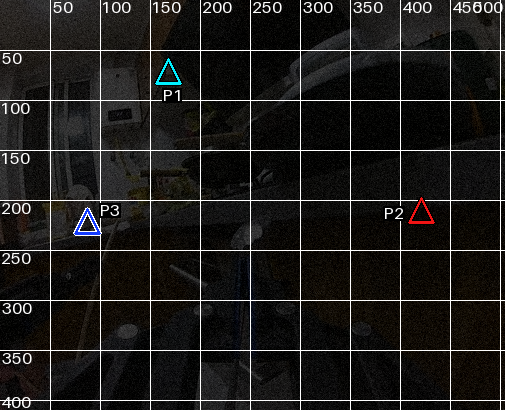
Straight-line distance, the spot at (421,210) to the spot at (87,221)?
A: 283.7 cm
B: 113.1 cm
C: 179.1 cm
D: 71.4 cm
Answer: C
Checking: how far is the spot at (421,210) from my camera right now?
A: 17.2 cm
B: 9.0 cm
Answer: A
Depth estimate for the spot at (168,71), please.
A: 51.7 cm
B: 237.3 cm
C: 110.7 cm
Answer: C
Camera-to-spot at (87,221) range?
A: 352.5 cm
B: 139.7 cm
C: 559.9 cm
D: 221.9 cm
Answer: B
